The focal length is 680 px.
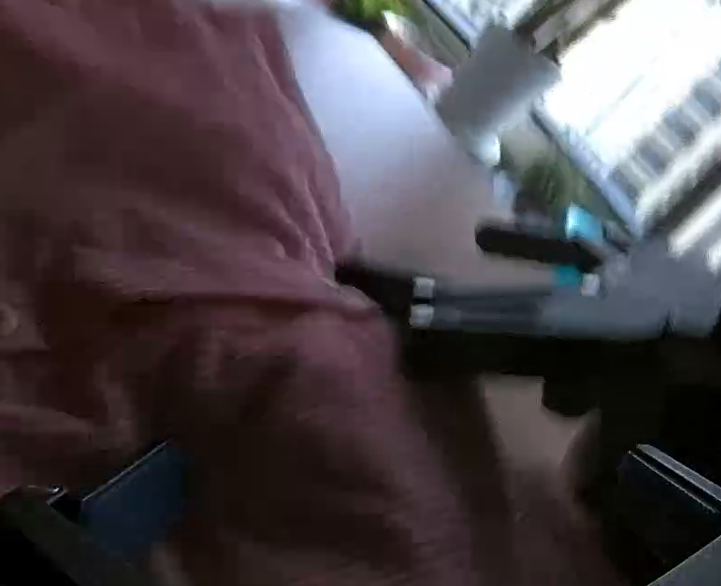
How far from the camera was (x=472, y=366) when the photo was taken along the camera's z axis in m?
0.212

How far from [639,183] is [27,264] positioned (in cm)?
220.2

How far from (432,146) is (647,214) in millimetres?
1832

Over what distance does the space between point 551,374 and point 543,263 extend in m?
0.125

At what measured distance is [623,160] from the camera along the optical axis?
211.9 cm

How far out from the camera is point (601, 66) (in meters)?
2.099

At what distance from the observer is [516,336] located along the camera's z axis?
0.210 metres

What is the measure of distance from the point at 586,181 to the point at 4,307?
6.995 ft

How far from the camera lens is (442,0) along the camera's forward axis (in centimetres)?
264.6

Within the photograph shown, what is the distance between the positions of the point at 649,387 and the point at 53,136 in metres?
0.202

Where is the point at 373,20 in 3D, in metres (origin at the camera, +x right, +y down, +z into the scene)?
(0.040, -1.046, 2.480)

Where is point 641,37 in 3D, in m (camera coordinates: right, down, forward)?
(0.910, -0.837, 1.984)

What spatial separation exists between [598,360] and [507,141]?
209.8 cm

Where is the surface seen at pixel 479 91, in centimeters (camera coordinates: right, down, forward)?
(35.8, -61.5, 199.5)

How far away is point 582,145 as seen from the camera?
7.233 ft

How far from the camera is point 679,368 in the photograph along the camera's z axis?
20.5 cm

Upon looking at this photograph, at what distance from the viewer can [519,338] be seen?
0.210 meters

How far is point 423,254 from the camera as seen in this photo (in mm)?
353
